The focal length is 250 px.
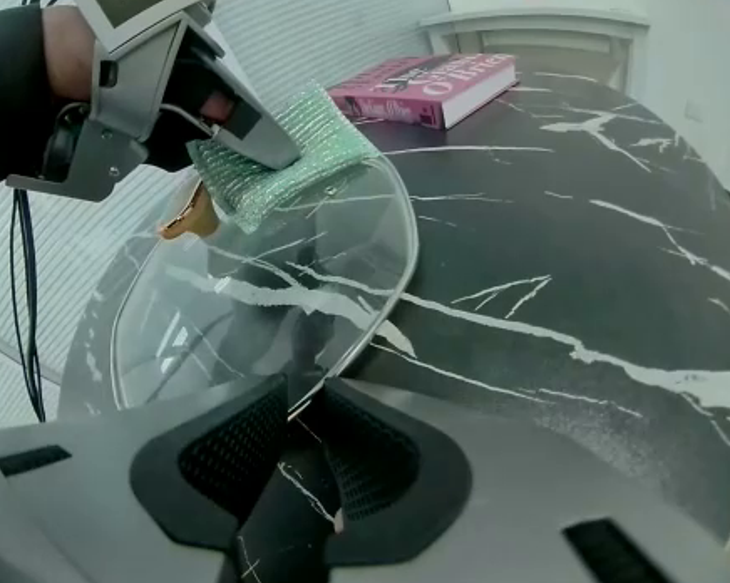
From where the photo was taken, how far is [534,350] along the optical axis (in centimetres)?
10.5

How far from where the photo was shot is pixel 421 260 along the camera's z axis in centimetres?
14.7

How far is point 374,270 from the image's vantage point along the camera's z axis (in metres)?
0.151

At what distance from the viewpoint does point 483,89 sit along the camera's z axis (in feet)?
0.692

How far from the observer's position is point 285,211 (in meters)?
0.215

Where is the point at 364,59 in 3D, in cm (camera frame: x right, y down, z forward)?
(3.6, -80.7, 67.2)

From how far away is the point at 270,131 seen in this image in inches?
4.91

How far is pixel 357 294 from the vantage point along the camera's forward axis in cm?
14.5

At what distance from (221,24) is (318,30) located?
0.310 meters

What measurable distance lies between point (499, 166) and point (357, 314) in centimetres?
15.2

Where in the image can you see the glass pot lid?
(255, 295)

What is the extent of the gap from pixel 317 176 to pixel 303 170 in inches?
0.53

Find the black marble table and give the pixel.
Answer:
[568, 237]

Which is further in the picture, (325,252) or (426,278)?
(325,252)

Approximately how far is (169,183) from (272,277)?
0.543 meters

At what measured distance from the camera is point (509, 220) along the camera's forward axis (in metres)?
0.143

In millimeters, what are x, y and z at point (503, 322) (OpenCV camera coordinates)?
(65, 15, 116)

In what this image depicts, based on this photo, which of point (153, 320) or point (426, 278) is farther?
point (153, 320)
